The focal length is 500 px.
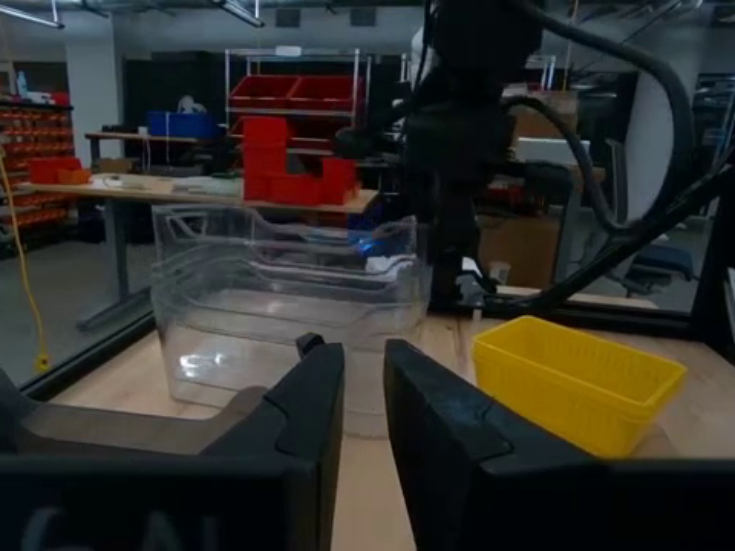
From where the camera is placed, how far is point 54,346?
89.54 inches

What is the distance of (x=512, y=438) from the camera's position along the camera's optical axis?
6.6cm

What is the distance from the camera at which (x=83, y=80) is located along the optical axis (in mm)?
4672

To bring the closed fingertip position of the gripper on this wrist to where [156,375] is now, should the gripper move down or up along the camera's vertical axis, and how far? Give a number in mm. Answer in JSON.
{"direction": "down", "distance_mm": 81}

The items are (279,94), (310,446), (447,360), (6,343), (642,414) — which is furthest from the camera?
(279,94)

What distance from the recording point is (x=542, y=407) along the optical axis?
0.447 meters

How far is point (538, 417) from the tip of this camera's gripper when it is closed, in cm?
38.8

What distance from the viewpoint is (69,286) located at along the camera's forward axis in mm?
3046

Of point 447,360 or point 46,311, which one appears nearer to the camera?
point 447,360

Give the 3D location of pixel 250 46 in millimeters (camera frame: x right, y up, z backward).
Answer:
(-1153, 2242, -4769)

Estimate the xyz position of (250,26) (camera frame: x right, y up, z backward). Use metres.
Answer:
(-1.146, 2.422, -4.738)

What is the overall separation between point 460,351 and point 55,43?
560.1cm

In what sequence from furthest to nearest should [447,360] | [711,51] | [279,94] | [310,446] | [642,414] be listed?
1. [711,51]
2. [279,94]
3. [447,360]
4. [642,414]
5. [310,446]

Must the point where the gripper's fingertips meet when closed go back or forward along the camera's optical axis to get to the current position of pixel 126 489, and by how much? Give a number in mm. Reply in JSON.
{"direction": "back", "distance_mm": 77}

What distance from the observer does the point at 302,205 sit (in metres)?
2.282

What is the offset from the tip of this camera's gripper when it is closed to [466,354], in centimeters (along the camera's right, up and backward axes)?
(11.6, -7.5, -49.6)

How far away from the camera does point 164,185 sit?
2.589 metres

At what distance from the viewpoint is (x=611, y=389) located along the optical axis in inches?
19.43

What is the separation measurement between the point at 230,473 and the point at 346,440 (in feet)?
1.312

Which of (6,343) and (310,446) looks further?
(6,343)

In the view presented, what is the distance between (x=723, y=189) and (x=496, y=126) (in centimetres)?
44.3

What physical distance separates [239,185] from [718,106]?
163.62 inches

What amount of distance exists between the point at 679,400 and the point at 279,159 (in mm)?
2023

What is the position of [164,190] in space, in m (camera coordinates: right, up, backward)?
(-1.033, 0.432, -2.440)

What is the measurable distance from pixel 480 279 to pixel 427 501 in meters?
0.699

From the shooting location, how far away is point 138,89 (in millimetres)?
4789
